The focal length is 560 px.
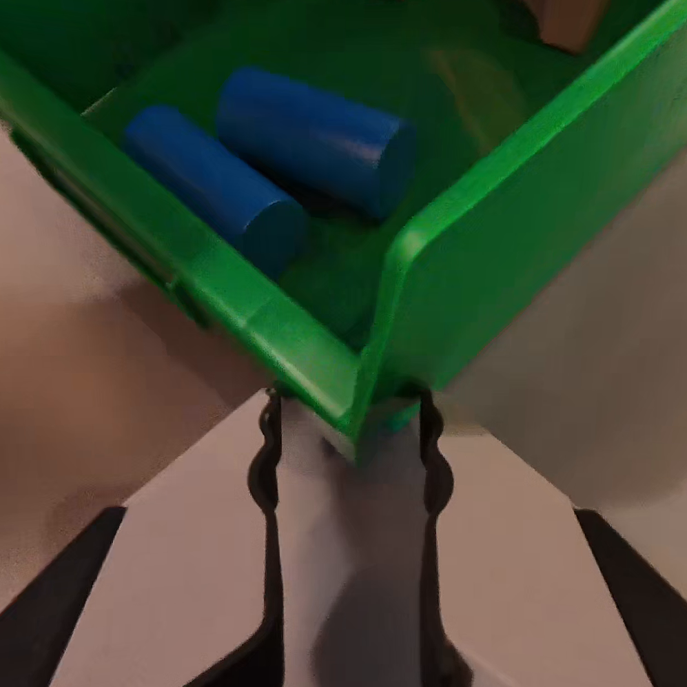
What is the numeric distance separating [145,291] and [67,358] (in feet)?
0.116

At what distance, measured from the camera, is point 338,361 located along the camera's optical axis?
12.5 cm

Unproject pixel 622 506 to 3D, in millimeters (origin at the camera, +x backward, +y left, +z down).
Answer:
(-148, -78, 47)

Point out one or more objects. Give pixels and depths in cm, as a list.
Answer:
- green bin (414, 287): 9.3 cm

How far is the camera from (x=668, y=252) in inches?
7.27

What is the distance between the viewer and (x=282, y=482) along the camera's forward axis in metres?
0.165

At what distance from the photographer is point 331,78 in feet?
0.763

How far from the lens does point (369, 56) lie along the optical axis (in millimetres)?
235

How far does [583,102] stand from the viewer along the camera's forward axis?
9.5 centimetres

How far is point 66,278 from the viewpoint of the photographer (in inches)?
8.38

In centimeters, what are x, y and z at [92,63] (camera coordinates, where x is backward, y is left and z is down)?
(-23.5, 9.4, -10.1)

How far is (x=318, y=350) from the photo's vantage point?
127 mm
